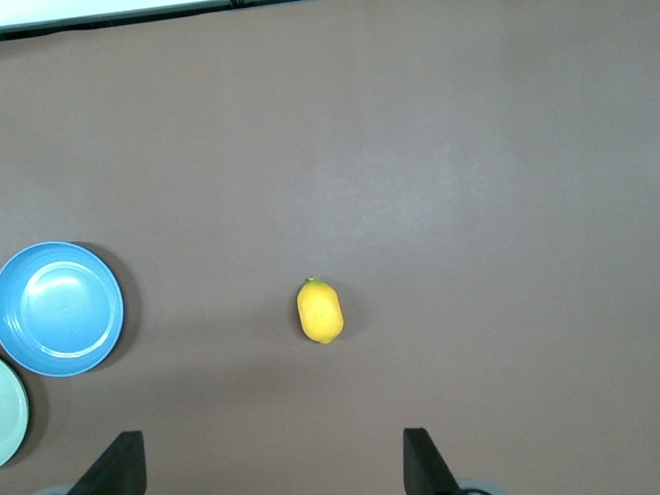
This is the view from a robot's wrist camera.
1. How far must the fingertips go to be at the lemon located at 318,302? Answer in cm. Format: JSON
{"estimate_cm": 41.8}
